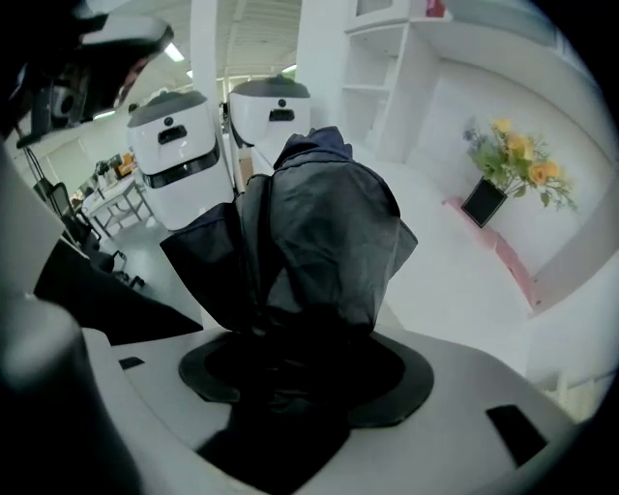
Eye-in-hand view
- What's the depth of the spot at pixel x=272, y=221 in this frame?
- ~7.5 cm
- For the spot at pixel x=347, y=134 and the spot at pixel x=333, y=266, which is farther from the camera?
- the spot at pixel x=347, y=134
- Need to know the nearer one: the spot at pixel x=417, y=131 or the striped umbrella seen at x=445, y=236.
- not in view
